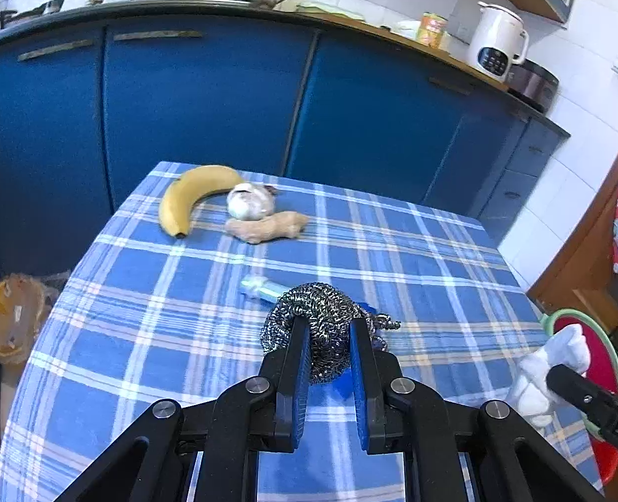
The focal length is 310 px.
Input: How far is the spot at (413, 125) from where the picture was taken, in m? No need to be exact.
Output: roughly 0.68 meters
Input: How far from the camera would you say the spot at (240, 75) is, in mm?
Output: roughly 472 millimeters
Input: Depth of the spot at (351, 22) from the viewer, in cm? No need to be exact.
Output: roughly 47 centimeters
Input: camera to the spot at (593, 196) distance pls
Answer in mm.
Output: roughly 884 millimeters
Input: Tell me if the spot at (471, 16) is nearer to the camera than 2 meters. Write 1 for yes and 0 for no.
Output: 1
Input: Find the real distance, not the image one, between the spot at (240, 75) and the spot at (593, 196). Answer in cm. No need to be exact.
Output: roughly 142 centimeters
